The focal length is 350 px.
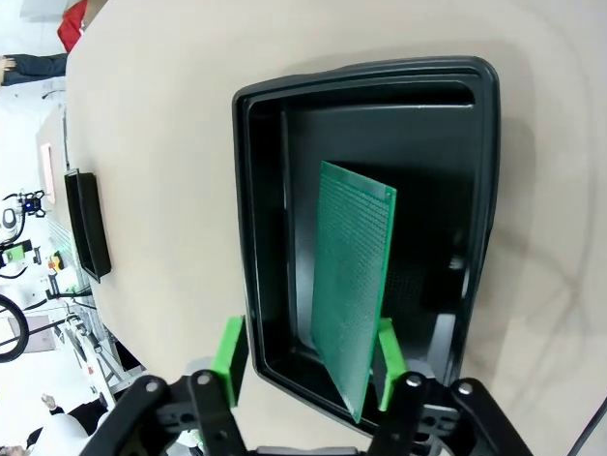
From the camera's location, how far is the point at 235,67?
0.23m

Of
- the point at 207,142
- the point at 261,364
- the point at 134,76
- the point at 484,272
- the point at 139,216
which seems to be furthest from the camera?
the point at 139,216

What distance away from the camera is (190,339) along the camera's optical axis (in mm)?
363

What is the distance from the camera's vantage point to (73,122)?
0.54m

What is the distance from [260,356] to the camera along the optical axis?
22.7cm

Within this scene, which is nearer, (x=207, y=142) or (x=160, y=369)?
(x=207, y=142)

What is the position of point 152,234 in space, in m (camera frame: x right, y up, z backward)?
(-0.173, -0.007, -0.370)

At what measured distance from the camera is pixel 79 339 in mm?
1678

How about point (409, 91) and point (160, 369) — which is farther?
point (160, 369)

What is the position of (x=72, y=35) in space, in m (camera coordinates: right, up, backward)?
(-1.923, 1.625, -2.087)

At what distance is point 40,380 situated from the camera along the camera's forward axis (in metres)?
2.11

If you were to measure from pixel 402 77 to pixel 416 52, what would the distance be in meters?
0.04

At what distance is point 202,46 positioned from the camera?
0.24 metres

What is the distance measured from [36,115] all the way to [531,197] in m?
3.56

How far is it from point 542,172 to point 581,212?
0.96 inches

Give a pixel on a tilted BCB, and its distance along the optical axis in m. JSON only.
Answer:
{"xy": [351, 288], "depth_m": 0.156}

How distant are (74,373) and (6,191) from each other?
1711 millimetres

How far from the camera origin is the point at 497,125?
0.346 feet
